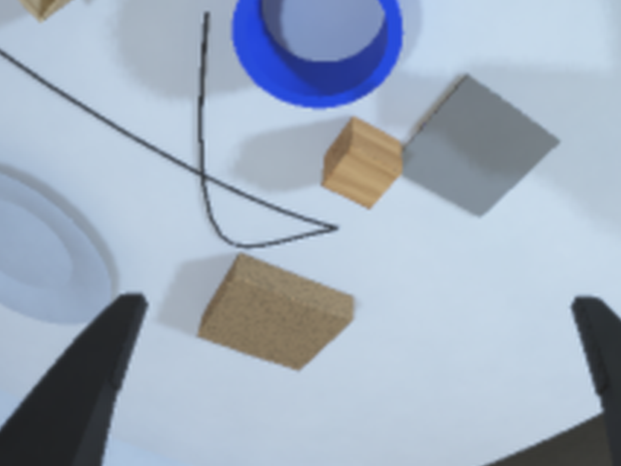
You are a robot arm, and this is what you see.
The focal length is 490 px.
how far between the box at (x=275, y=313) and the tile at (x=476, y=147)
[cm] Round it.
~23 cm
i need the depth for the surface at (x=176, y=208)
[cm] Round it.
~41 cm
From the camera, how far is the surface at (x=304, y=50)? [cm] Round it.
~30 cm
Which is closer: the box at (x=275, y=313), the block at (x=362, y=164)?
The block
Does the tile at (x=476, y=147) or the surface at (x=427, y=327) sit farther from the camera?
The surface at (x=427, y=327)
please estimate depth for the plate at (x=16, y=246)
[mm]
~465 mm
